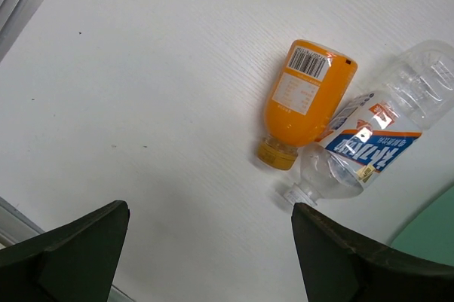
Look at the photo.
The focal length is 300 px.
- If we only count the gripper's forward direction, how far is the small orange bottle located at (x=311, y=85) from the fingertips? (Unit: centimeters)
- ~13.9 cm
- I need the approach-axis distance from the fingertips to the blue label located at (x=378, y=150). (Unit: centimeters)
- ~10.4 cm
- To center the gripper on the small orange bottle located at (x=311, y=85), go left or right?
- right
- Looking at the image, is the blue label located at (x=378, y=150) situated on the gripper's left or right?
- right
